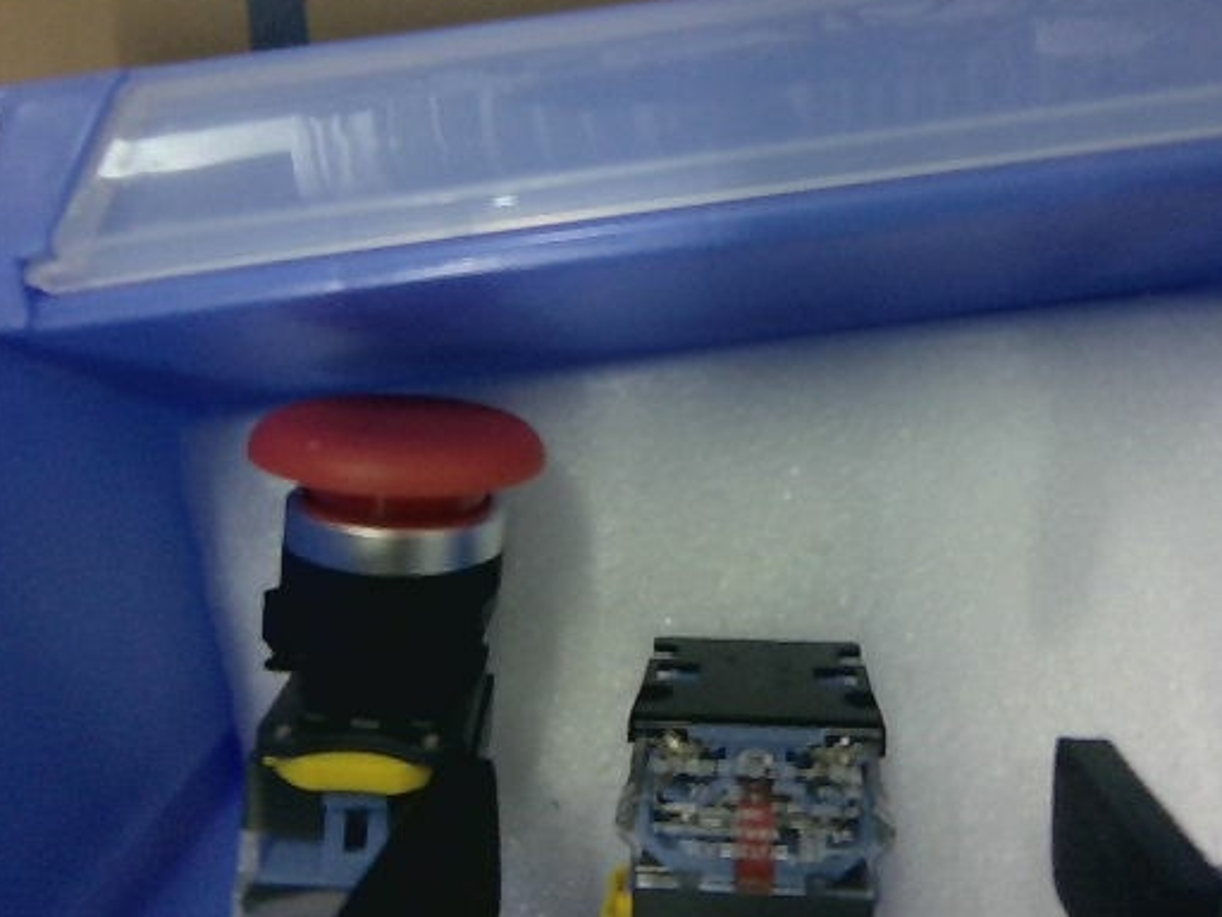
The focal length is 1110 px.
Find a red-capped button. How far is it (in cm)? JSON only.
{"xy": [421, 462], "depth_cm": 14.3}
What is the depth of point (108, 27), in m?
0.186
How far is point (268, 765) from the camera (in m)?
0.141
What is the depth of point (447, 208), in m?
0.131
